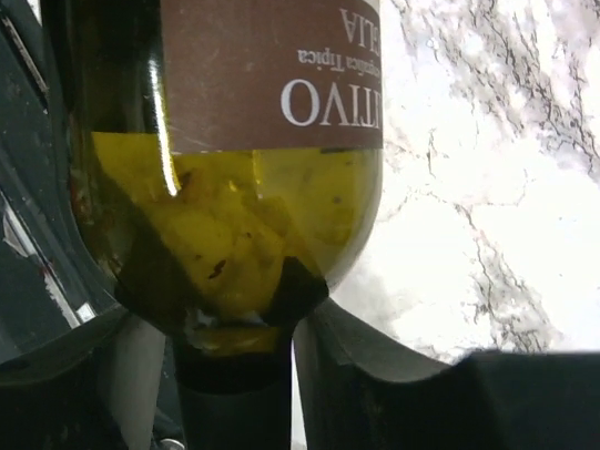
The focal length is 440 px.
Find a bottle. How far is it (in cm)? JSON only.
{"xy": [216, 92], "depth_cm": 7.2}
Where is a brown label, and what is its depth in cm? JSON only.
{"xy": [273, 59], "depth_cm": 7.4}
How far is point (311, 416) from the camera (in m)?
0.10
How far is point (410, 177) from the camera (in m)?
0.27
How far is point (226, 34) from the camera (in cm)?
7.2
